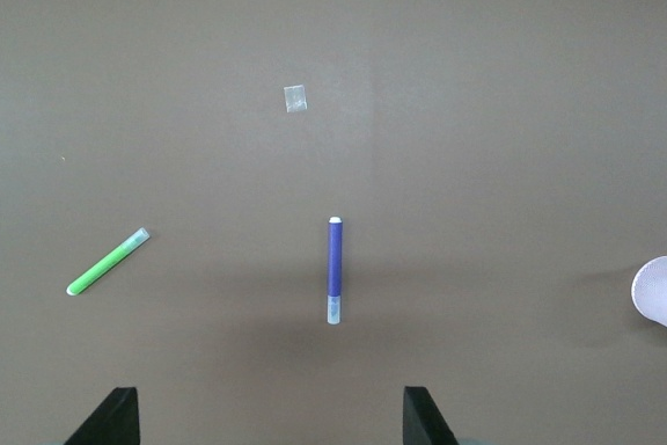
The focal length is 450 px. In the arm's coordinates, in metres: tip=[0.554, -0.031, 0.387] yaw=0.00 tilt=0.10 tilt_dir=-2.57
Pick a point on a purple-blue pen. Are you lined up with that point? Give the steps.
Purple-blue pen: pixel (336, 225)
Where the gripper would land: (318, 232)
Gap right in the picture ≈ 0.021 m
Gap up in the picture ≈ 0.009 m
Picture right, in the arm's axes = (cos(yaw), sin(yaw)) = (cos(0.00), sin(0.00)) = (1.000, 0.000)
Picture up, in the arm's axes = (-sin(yaw), cos(yaw)) = (0.000, 1.000)
Move = gap right · picture right + gap up · picture up = 0.021 · (1.000, 0.000) + 0.009 · (0.000, 1.000) = (0.021, 0.009) m
Goal = tip + move = (0.554, -0.031) + (0.021, 0.009) = (0.575, -0.022) m
Distance to move = √(0.021² + 0.009²) = 0.023 m
Lined up (within 0.02 m)? 0.023 ≥ 0.02, so no
